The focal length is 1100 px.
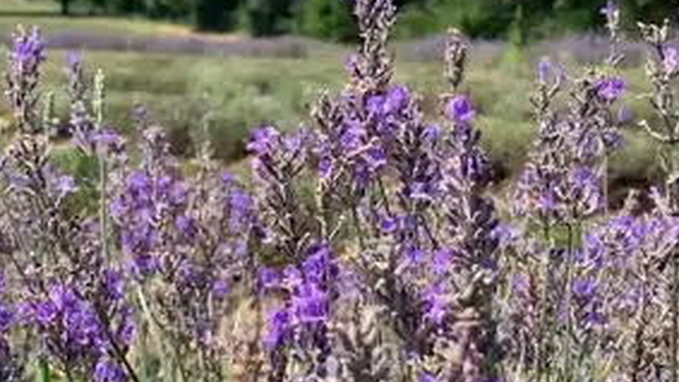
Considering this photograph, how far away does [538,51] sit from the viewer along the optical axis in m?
23.2

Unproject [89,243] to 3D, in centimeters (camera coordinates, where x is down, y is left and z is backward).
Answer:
(12, 55, -241)

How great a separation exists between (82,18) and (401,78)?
6388cm

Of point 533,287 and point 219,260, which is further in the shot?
point 219,260

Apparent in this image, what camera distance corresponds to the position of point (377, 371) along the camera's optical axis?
51.3 inches

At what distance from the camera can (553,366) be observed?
2.92 metres

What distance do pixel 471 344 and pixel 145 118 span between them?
346 centimetres

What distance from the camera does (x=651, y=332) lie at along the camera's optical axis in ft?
7.90

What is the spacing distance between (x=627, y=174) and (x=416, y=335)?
9345 millimetres

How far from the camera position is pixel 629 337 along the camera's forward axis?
2482mm

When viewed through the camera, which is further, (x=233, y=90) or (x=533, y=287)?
(x=233, y=90)

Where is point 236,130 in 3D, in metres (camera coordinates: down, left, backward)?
(-0.70, 1.21, -12.88)

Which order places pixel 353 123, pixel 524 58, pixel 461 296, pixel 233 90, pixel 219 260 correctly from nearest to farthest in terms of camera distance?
1. pixel 461 296
2. pixel 353 123
3. pixel 219 260
4. pixel 233 90
5. pixel 524 58

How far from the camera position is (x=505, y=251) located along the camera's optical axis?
2.92 metres

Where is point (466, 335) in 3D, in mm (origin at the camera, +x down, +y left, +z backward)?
(164, -144, -1265)

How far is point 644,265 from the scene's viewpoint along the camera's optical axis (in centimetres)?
227

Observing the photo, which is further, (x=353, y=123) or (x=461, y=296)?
(x=353, y=123)

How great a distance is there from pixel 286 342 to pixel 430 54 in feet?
72.5

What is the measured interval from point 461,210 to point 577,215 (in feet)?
2.01

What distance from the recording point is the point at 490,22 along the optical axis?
47.1m

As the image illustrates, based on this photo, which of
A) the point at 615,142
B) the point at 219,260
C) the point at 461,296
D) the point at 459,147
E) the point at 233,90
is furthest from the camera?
the point at 233,90

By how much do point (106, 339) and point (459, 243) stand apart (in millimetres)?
935

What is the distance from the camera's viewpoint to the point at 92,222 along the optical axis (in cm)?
426
